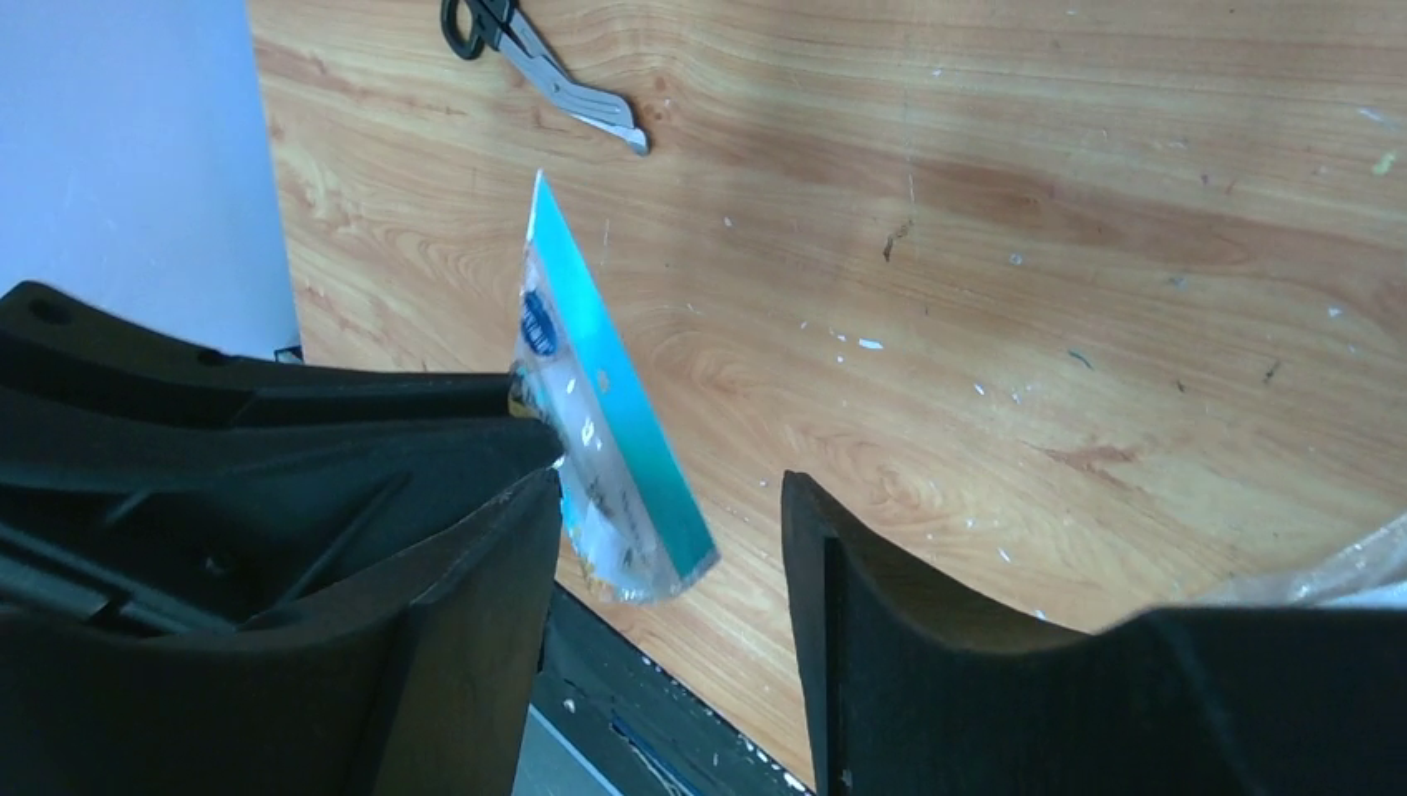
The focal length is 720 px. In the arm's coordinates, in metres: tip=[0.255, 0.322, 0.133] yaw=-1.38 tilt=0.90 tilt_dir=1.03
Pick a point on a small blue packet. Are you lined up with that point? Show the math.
Small blue packet: at (632, 518)
Where the gripper would land if it went straight down: (668, 488)
Gap right in the picture ≈ 0.003 m
Gap up in the picture ≈ -0.002 m
Picture right, in the arm's axes = (cos(yaw), sin(yaw)) = (cos(-1.38), sin(-1.38)) = (0.190, -0.982)
Picture up, in the arm's axes = (-sin(yaw), cos(yaw)) = (0.982, 0.190)
Move = gap right × picture right + gap up × picture up = 0.003 × (0.190, -0.982) + (-0.002) × (0.982, 0.190) = (-0.001, -0.003) m
Target = tip + move = (0.255, 0.322) + (-0.001, -0.003) = (0.254, 0.319) m
Length of the move = √((-0.001)² + (-0.003)²) = 0.003 m
Lined up (within 0.02 m)? 0.003 < 0.02, so yes
